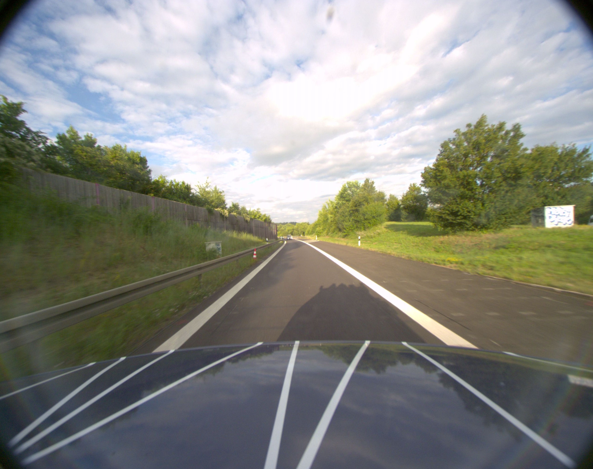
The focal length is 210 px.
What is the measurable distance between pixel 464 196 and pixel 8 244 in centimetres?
2007

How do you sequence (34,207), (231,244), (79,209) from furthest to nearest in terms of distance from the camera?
(231,244)
(79,209)
(34,207)

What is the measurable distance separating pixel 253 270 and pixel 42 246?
688 cm

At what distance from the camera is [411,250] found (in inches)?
612

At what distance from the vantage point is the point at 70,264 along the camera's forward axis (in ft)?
20.1

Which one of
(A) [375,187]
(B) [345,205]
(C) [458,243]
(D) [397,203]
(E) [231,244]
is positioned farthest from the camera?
(D) [397,203]

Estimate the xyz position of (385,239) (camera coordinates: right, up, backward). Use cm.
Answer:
(977, -27, -2317)

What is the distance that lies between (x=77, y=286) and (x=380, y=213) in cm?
3159

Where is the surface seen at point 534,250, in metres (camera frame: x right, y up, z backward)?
(10.59, -0.62, -9.32)

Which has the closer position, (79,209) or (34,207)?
(34,207)

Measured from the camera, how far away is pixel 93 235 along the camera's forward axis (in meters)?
7.99

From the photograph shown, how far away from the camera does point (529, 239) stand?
11.3 m

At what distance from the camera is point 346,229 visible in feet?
128

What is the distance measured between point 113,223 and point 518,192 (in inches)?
887

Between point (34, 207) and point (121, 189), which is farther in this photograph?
point (121, 189)

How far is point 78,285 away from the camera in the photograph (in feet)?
18.4

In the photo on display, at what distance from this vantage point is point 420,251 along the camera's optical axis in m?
14.7

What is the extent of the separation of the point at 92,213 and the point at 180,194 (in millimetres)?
15335

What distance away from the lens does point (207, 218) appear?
77.1ft

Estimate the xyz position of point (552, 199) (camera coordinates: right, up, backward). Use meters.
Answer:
(20.93, 3.09, -17.12)

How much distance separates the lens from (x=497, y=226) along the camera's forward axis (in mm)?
13751

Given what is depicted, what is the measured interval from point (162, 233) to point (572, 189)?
30974mm

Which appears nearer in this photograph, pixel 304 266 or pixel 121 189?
pixel 304 266
